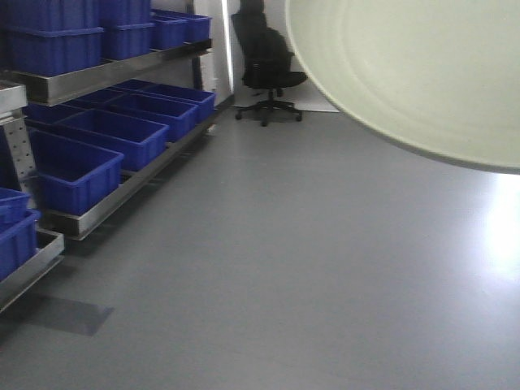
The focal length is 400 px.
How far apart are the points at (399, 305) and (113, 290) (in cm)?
106.7
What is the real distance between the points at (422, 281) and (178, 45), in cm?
201.5
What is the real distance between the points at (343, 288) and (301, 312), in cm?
21.2
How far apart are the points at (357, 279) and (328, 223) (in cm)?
42.6
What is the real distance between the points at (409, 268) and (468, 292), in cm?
22.3
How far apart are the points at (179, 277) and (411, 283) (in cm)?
90.3
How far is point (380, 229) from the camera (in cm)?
194.6
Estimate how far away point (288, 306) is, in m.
1.422
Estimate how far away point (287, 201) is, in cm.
221.6
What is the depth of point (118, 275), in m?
1.610
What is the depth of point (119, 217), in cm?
212.1
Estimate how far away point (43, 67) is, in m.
1.383
